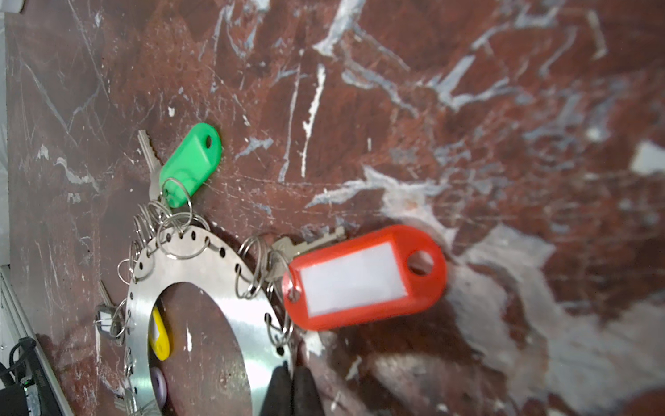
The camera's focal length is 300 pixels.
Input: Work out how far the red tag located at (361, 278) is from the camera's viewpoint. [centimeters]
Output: 8.8
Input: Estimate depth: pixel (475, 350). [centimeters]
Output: 8.2
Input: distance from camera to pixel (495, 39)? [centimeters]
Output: 7.7
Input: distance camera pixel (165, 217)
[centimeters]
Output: 14.9
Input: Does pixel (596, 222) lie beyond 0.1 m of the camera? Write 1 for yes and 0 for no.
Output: 0
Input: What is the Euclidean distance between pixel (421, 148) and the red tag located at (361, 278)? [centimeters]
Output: 3.7
